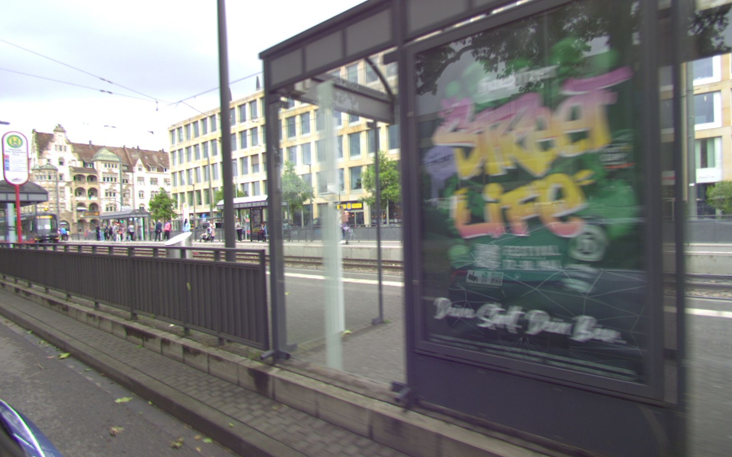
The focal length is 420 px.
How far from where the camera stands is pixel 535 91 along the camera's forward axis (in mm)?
2100

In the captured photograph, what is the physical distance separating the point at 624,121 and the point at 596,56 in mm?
329

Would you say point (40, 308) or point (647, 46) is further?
point (40, 308)

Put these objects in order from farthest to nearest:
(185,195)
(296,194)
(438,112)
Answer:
(185,195)
(296,194)
(438,112)

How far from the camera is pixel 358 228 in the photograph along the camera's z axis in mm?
22782

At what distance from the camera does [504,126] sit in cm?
224

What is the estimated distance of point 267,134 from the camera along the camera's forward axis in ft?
11.1

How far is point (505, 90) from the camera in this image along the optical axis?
2196 mm

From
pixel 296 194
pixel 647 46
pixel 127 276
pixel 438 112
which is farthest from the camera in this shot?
pixel 296 194

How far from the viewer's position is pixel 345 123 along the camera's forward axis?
3.00 metres

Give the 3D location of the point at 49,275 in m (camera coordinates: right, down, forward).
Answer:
(-6.10, 0.88, 7.94)

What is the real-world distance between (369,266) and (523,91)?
1315 cm

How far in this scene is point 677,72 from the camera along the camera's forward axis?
5.29 ft

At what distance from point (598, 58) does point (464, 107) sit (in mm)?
686

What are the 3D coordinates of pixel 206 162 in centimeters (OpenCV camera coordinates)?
(-2573, -1035, 6678)

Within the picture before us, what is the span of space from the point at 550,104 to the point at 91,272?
672 centimetres

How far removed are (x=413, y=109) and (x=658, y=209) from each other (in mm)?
1372

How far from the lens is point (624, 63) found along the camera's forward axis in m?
1.84

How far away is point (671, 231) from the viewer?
1.74 metres

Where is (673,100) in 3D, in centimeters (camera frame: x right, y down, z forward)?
(125, -51, 172)

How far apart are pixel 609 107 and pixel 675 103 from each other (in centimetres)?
24

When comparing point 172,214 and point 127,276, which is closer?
point 127,276

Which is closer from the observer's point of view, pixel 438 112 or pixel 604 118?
pixel 604 118
